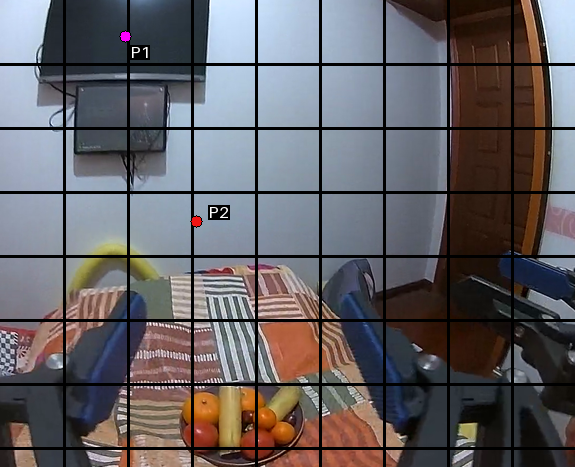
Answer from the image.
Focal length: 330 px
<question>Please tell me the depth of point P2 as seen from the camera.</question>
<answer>roughly 145.0 centimeters</answer>
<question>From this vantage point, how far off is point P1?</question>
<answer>roughly 102.8 centimeters</answer>
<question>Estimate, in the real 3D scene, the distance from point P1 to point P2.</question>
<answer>roughly 89.1 centimeters</answer>
